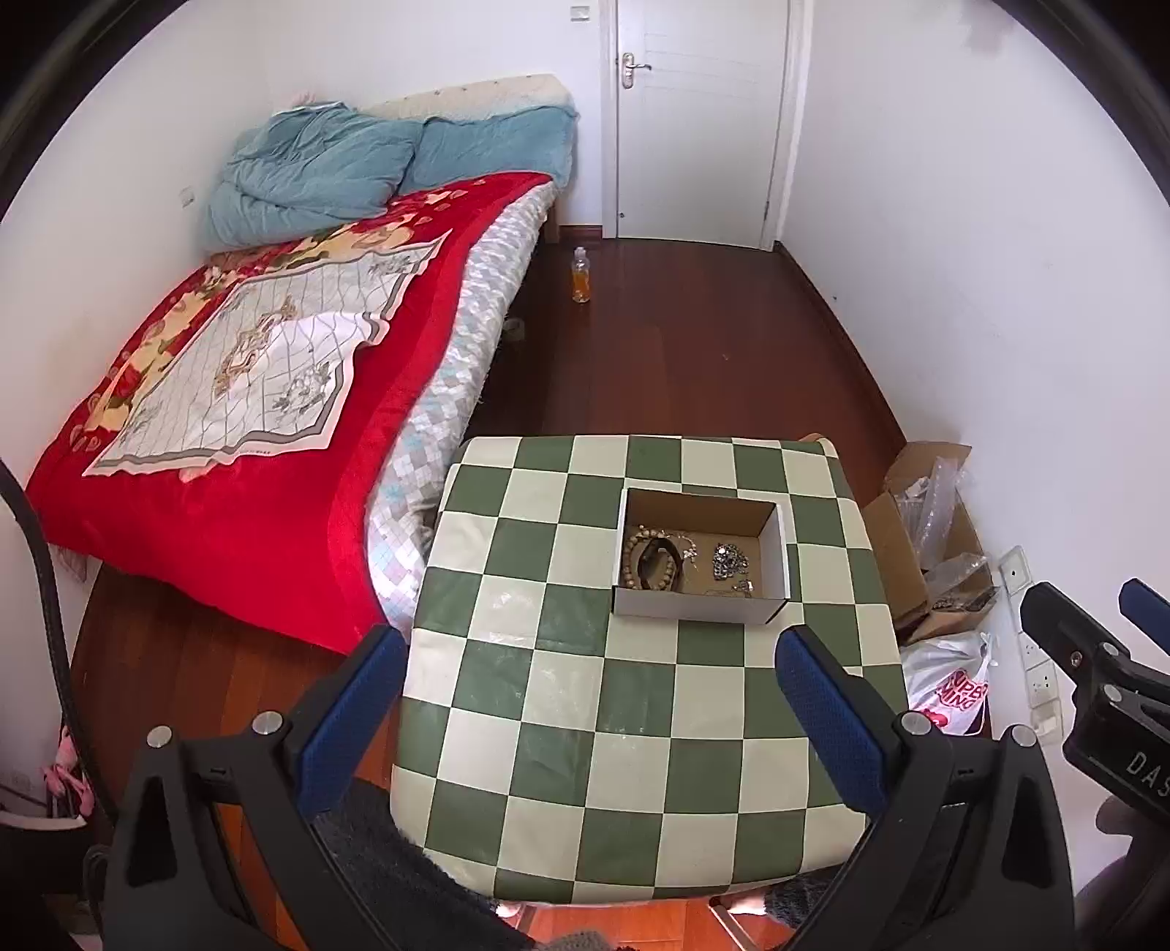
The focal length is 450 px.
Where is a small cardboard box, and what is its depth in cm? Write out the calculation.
Position in the image: (708, 519)
Edge pixels: (697, 620), (708, 495)
Size in the image = sqrt((708 - 697)^2 + (620 - 495)^2) = 125 px
Actual size ≈ 13.4 cm
Distance from the camera = focal length * actual size / size in the image = 450 * 13.4 / 125 = 48.2 cm
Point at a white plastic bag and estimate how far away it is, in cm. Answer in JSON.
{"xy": [944, 671], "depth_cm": 61.6}
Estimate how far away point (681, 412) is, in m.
1.251
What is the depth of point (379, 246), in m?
1.052
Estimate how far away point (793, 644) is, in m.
0.100
